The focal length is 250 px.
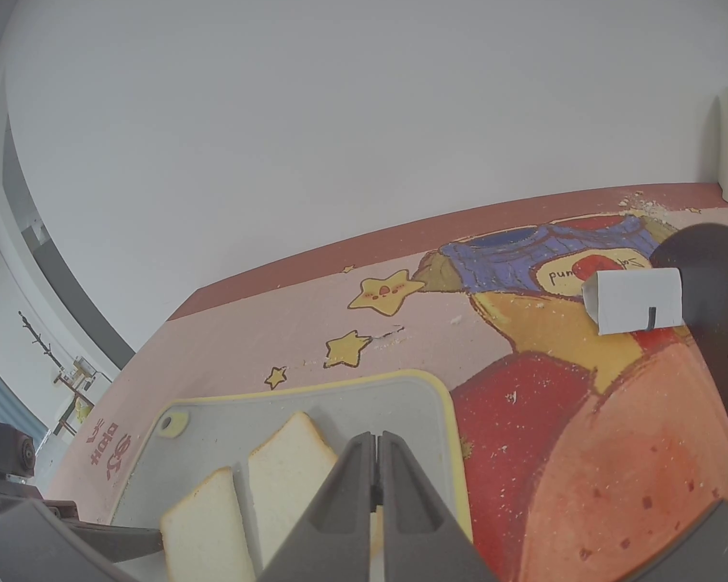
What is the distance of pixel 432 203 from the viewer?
317 mm

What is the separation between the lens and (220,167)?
1.145ft

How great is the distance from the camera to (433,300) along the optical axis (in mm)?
181

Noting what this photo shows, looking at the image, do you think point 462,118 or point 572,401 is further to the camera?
point 462,118

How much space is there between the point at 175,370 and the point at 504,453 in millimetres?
334

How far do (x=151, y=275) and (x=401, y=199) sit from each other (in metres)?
0.67

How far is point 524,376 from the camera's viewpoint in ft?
0.34

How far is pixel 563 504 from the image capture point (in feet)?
0.17

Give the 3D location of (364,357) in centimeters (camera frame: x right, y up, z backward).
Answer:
(0.0, -4.4, -15.9)

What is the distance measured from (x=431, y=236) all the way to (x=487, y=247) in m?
0.07

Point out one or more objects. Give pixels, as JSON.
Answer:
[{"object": "white label", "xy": [631, 302]}]

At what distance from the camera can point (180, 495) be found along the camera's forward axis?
10.7cm

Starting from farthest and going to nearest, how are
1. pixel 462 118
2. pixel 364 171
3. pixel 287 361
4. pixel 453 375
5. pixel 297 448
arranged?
pixel 364 171 > pixel 462 118 > pixel 287 361 > pixel 453 375 > pixel 297 448

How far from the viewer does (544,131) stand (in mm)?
224

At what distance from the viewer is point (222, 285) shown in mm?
449

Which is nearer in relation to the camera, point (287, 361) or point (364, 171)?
point (287, 361)

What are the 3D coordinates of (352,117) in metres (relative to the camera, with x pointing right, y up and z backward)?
(-0.016, 0.217, -0.275)

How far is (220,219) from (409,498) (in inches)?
19.01
